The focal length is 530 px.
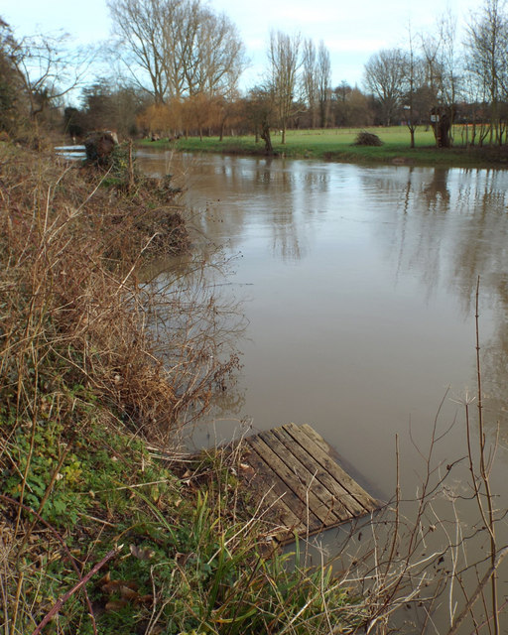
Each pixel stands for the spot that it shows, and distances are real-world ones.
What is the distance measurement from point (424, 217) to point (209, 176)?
12823 millimetres

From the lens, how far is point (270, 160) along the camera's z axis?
3353 centimetres

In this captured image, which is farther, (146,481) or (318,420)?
(318,420)

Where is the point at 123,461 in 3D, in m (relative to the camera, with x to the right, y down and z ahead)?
(-0.89, 0.98, 3.60)

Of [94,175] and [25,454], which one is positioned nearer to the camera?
[25,454]

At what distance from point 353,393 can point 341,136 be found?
145 ft

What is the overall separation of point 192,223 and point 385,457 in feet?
28.3

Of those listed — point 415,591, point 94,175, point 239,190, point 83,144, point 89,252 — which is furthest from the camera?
point 239,190

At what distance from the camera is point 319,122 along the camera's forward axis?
60844mm

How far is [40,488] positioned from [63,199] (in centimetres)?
598

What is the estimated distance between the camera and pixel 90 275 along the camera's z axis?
13.6ft

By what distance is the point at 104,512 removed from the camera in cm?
317

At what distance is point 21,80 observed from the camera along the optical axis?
19500 millimetres

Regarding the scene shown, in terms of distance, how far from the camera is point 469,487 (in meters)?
3.87

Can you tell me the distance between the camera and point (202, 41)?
5062 cm

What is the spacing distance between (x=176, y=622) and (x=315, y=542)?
1127 mm

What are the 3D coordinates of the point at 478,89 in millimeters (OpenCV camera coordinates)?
(12029, -12189, 28359)

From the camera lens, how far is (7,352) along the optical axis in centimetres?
324

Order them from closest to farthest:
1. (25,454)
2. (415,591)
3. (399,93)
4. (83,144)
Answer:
(415,591) < (25,454) < (83,144) < (399,93)

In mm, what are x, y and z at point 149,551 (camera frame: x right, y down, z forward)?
(-560, 1249, 2832)

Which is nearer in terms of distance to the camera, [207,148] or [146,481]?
[146,481]

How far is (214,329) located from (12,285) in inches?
129

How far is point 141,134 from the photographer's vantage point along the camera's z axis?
5453 centimetres
